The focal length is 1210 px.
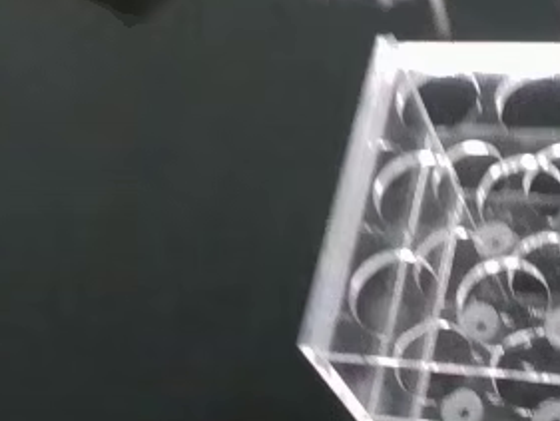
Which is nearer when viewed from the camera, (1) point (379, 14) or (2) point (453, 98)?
(2) point (453, 98)

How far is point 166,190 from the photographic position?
0.382 m

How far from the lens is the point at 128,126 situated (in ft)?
1.312

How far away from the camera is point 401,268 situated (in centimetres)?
29.0

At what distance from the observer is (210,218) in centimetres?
37.0

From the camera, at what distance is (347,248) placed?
0.865 ft

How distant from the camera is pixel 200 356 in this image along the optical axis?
13.71 inches

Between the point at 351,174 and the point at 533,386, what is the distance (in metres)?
0.079

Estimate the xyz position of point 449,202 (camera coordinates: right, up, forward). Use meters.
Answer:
(0.046, 0.002, 0.325)

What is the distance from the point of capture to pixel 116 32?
1.385 feet

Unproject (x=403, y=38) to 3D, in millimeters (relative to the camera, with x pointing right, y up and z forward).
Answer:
(38, 54, 378)

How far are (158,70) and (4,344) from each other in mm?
101

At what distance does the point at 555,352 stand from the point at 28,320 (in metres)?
0.161

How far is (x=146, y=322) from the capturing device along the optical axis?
360 mm

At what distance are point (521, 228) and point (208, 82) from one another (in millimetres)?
123

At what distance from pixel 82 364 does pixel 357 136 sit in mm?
130

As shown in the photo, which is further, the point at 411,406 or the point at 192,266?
the point at 192,266

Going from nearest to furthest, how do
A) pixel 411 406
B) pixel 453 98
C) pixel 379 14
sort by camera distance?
pixel 411 406 → pixel 453 98 → pixel 379 14

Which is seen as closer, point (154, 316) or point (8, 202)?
point (154, 316)

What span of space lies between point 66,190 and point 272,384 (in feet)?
0.339

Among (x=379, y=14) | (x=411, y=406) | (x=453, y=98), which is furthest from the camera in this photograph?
(x=379, y=14)

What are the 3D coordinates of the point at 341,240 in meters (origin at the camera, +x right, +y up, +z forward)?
(0.013, -0.007, 0.264)

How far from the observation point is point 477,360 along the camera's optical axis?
1.018 feet
